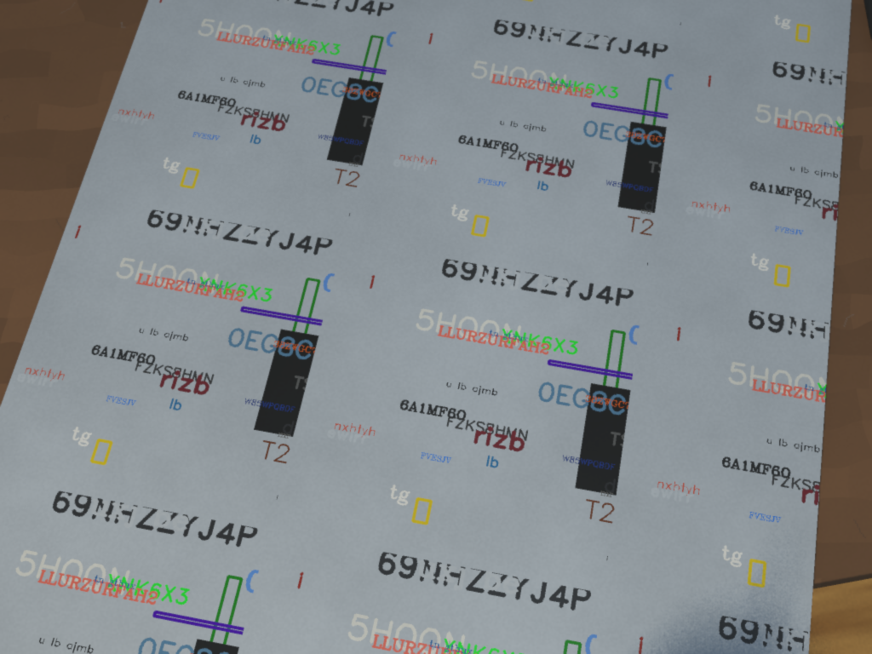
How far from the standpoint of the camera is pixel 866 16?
38.3 cm

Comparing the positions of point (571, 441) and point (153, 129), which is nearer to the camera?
point (571, 441)

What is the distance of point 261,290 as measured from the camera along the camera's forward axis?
1.125 feet

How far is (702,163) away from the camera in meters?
0.360

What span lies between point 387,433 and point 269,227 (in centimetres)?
6.9

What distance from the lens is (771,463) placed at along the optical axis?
0.321 metres

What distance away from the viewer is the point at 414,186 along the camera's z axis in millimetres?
357

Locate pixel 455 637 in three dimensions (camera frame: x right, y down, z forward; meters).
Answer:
(0.005, 0.074, 0.303)

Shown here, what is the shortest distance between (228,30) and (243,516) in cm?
15.2

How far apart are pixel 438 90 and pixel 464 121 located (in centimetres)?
1.3

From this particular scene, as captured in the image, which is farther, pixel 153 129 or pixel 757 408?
pixel 153 129

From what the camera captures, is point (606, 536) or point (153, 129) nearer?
point (606, 536)

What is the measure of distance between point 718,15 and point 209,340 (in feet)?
0.593

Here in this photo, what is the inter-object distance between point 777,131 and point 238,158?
0.155 metres

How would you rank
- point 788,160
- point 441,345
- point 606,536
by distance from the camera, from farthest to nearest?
point 788,160 → point 441,345 → point 606,536

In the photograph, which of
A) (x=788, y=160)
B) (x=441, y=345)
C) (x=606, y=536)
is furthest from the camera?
(x=788, y=160)

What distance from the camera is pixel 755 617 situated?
1.000ft

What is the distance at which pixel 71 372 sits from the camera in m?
0.333

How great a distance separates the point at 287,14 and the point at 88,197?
8.3 cm

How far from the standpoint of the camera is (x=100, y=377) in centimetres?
33.2

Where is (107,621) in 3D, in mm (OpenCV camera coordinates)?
(-79, 71, 305)

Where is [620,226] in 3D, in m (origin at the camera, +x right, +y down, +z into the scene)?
(0.051, -0.028, 0.351)

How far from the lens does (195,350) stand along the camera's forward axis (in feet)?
1.101
